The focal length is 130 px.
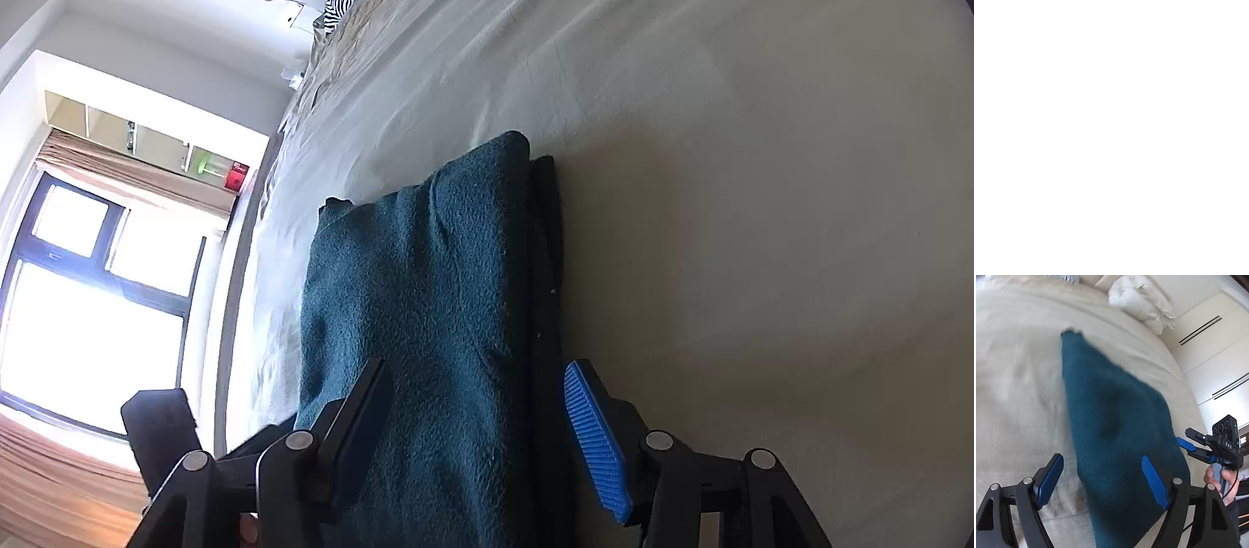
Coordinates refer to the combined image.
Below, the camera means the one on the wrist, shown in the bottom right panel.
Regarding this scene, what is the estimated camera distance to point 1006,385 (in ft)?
0.397

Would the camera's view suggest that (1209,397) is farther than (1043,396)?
Yes

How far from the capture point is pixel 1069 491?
4.83 inches

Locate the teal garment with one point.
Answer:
(1112, 422)

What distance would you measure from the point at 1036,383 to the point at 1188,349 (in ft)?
7.379

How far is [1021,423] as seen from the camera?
121mm

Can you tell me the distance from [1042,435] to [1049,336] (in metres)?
0.200

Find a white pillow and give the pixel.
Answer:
[1142, 302]

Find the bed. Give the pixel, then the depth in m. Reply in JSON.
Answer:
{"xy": [997, 380], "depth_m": 0.114}

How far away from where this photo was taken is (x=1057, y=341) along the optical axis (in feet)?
0.694

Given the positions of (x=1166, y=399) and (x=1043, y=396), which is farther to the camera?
(x=1166, y=399)

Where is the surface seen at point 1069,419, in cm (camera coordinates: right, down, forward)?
(-5.8, 1.0, 16.7)

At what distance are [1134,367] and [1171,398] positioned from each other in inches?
8.66

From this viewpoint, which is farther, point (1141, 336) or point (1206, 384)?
point (1206, 384)

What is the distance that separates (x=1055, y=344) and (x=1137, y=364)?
0.903ft

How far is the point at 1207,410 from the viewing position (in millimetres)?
1506

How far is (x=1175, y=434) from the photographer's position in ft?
1.207

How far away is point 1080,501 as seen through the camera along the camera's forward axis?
12.4 centimetres

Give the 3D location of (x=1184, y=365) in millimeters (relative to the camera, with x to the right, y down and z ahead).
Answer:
(1168, -754, 1741)

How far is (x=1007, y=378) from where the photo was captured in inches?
4.91
